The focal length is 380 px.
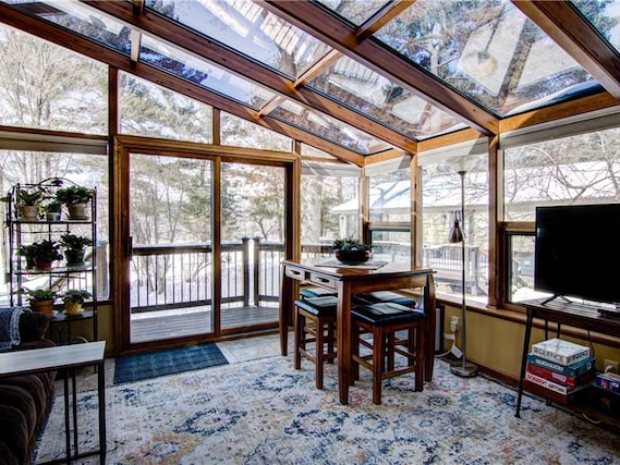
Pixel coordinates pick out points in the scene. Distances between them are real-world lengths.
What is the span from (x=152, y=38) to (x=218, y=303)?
2.56m

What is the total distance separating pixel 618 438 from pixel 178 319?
376cm

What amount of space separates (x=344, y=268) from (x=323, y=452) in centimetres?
128

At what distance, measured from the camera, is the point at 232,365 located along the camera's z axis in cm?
338

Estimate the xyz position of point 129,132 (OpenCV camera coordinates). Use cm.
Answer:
(-173, -96, 369)

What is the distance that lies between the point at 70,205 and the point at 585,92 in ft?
12.8

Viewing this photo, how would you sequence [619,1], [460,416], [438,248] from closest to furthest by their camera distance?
1. [619,1]
2. [460,416]
3. [438,248]

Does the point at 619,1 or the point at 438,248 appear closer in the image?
the point at 619,1

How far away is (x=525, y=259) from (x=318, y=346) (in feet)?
5.82

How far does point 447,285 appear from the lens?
145 inches

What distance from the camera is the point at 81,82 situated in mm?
3507

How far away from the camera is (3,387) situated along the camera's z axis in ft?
6.04

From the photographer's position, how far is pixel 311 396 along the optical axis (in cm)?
273

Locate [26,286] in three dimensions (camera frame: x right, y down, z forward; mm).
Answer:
(-2498, 481, 3423)

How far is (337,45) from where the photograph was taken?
238 cm

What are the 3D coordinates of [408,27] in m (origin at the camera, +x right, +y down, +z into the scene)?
(0.61, -1.27, 2.33)

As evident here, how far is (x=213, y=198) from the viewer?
4.07 metres

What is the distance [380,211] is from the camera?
4554 millimetres

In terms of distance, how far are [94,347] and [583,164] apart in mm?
3246

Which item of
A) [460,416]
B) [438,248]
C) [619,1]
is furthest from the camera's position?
[438,248]

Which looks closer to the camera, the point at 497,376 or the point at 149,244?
the point at 497,376

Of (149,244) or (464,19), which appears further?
(149,244)

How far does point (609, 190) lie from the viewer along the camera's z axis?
2.46 metres
